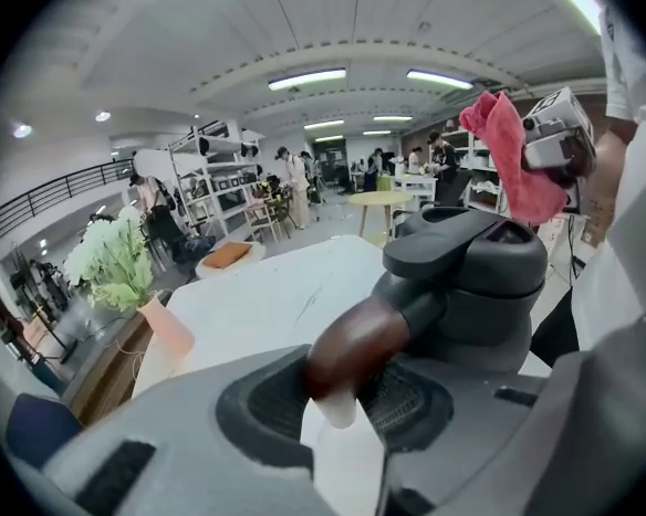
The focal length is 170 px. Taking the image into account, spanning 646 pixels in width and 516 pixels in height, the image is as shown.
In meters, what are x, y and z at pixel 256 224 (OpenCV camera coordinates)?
(-1.069, -0.534, 2.558)

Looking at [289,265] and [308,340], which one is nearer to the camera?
[308,340]

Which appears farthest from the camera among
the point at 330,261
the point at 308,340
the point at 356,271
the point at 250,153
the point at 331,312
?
the point at 250,153

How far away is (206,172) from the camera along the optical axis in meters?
1.89

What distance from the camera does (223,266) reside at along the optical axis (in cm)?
167.9

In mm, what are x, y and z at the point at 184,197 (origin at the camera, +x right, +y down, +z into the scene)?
(-2136, -948, 2088)

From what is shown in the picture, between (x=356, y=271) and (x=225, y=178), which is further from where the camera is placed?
(x=225, y=178)

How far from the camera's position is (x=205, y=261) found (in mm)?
1776

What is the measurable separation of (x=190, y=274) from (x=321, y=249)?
7.265ft

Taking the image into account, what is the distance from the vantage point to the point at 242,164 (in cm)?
281.0

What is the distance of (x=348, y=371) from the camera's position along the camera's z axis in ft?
0.23

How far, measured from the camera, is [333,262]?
49.4 centimetres

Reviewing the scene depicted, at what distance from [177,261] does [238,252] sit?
845 mm

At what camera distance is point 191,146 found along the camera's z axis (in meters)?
1.83

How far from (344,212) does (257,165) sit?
2.24 metres

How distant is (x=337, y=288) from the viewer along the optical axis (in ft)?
1.26

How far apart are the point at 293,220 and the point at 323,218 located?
2.224 ft

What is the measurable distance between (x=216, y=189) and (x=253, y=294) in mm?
2732

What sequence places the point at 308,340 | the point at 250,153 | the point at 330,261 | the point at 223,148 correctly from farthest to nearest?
the point at 250,153, the point at 223,148, the point at 330,261, the point at 308,340

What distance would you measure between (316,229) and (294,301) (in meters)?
2.78

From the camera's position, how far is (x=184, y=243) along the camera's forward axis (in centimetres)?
170.7

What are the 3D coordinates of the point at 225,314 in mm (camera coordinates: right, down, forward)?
(-235, 133, 356)

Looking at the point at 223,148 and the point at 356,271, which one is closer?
the point at 356,271
